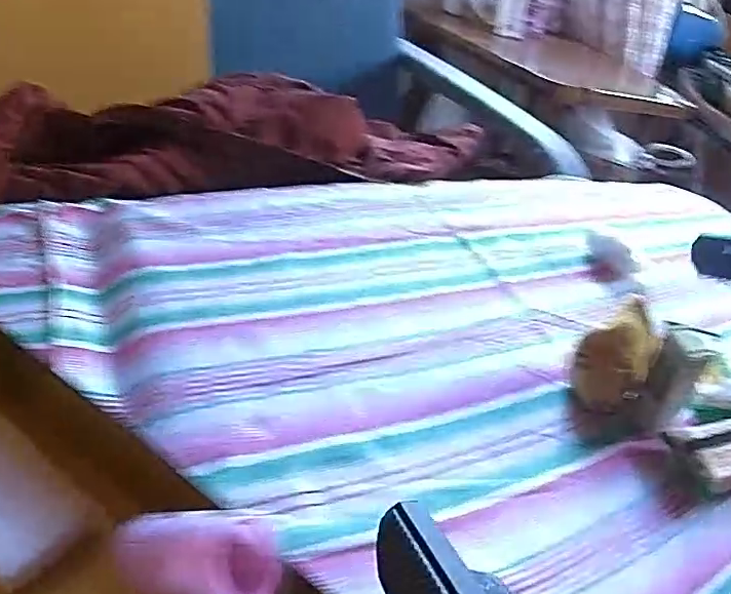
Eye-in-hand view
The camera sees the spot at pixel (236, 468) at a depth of 31.6 centimeters.
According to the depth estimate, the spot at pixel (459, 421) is 38.6 centimeters from the camera.
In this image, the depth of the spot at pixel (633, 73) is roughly 142.6 centimeters.
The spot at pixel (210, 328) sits 40.3 centimeters from the camera.
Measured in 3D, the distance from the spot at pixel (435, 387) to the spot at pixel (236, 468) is 14.8 centimeters.
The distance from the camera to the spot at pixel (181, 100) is 65.7 centimeters.
